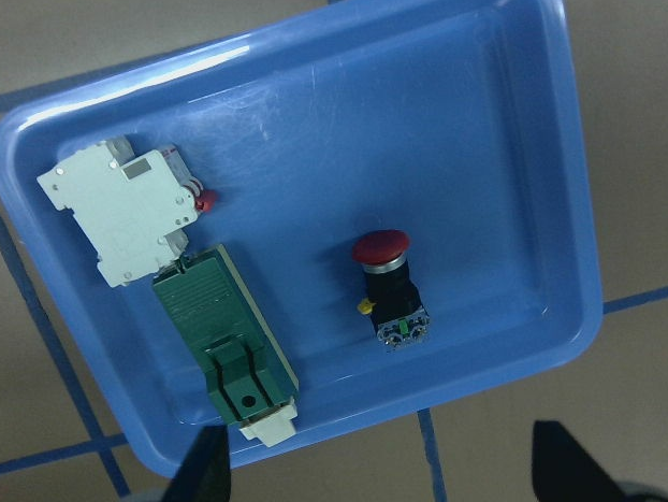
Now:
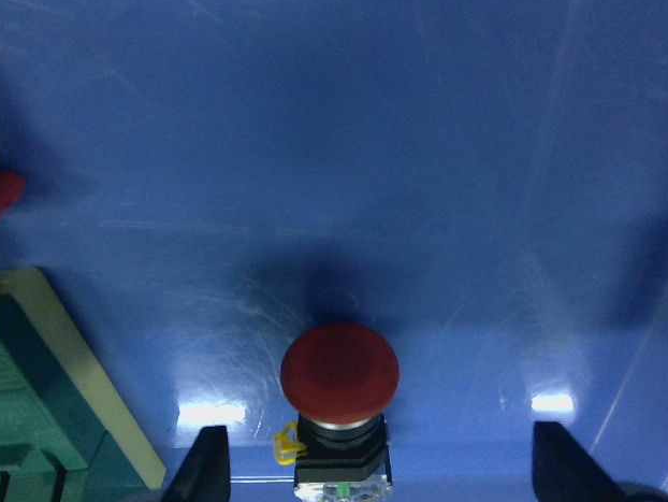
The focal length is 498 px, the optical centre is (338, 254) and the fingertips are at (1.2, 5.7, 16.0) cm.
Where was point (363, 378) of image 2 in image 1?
[391, 241]
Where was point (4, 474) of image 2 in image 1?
[219, 365]
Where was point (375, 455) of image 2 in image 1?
[413, 295]
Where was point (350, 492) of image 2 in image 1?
[408, 329]
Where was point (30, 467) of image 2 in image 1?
[233, 355]
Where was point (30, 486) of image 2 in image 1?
[235, 366]
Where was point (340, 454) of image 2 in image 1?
[394, 295]
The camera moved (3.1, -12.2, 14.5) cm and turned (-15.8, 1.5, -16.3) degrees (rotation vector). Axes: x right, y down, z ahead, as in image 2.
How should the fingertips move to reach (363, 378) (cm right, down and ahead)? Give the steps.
Same point in image 1: (391, 241)
Lens distortion: small
With the camera's turn undone = (391, 241) rotated by (15.8, -1.5, 16.3) degrees = (402, 116)
Shift in y = 116 - 378 = -262 px
Pixels from centre = 116 - 254 = -138 px
Depth = (focal length × move down - pixels from centre × move ahead) / shift = (498 × (-12.2) - (-138) × 14.5) / (-262) = (-6075.6 - (-2001)) / (-262) = -4074.6 / (-262) = 15.6 cm
Right of the camera = (x - centre x) × depth / focal length = (363 - 338) × 15.6 / 498 = 0.8 cm
Down from the camera = (y - centre y) × depth / focal length = (378 - 254) × 15.6 / 498 = 3.9 cm
From the fingertips = (right, down, depth) - fingertips = (0.8, 3.9, 15.6) - (1.2, 5.7, 16.0) = (-0.4, -1.8, -0.4) cm
Is that point where the fingertips would close? no
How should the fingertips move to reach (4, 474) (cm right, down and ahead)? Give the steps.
Same point in image 1: (219, 365)
Lens distortion: small
With the camera's turn undone = (219, 365) rotated by (15.8, -1.5, 16.3) degrees = (200, 189)
Shift in y = 189 - 474 = -285 px
Pixels from centre = 189 - 254 = -65 px
Depth = (focal length × move down - pixels from centre × move ahead) / shift = (498 × (-12.2) - (-65) × 14.5) / (-285) = (-6075.6 - (-942.5)) / (-285) = -5133.1 / (-285) = 18.0 cm
Right of the camera = (x - centre x) × depth / focal length = (4 - 338) × 18.0 / 498 = -12.1 cm
Down from the camera = (y - centre y) × depth / focal length = (474 - 254) × 18.0 / 498 = 8.0 cm
From the fingertips = (right, down, depth) - fingertips = (-12.1, 8.0, 18.0) - (1.2, 5.7, 16.0) = (-13.3, 2.3, 2.0) cm
Is that point where the fingertips would close? no
